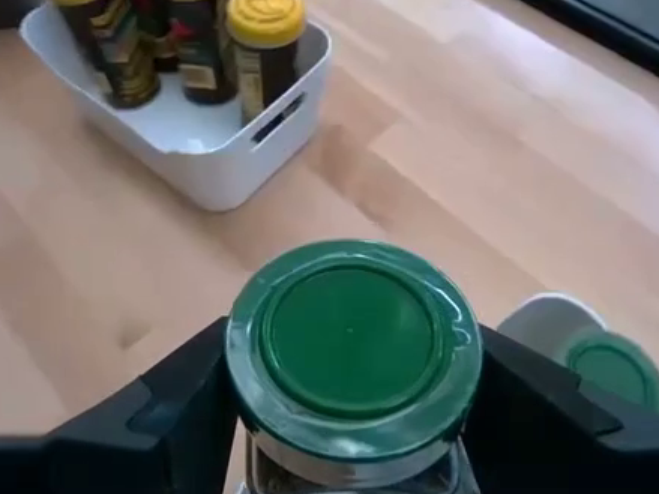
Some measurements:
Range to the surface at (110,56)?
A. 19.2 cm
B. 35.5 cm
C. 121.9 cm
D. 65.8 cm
B
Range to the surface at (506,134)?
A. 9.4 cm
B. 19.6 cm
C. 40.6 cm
C
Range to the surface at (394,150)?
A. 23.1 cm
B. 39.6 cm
B
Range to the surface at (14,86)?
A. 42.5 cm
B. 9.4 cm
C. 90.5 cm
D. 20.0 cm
A
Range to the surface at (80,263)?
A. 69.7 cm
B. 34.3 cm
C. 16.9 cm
B
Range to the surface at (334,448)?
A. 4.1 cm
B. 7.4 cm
B
